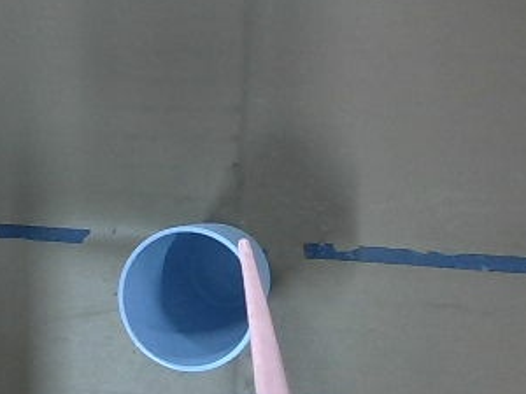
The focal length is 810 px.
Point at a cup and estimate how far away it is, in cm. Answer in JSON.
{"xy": [183, 302], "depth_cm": 51.4}
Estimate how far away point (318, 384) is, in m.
0.526
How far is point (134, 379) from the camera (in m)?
0.554
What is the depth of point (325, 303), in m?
0.524
